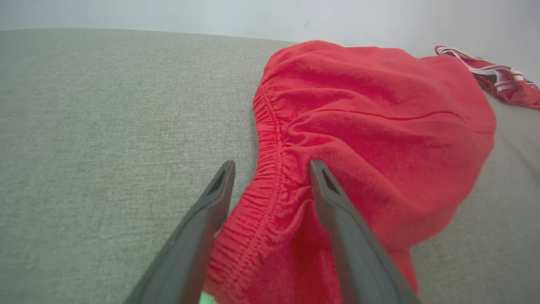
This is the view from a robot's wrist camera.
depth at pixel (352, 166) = 11.1cm
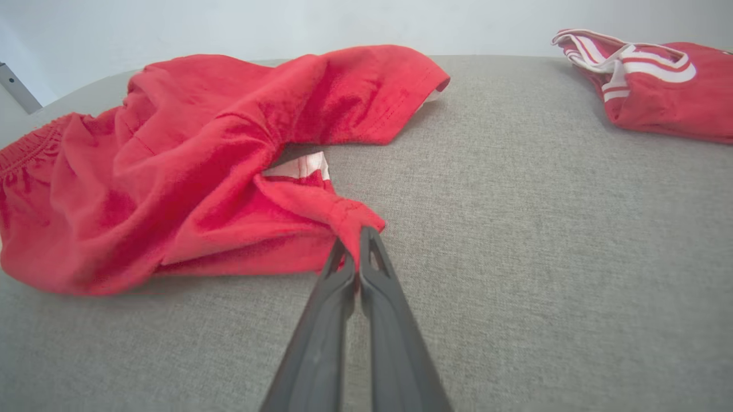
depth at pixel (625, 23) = 41.5cm
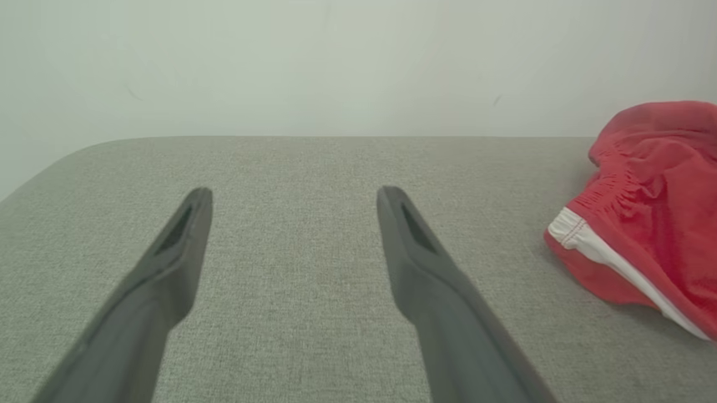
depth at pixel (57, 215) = 32.0cm
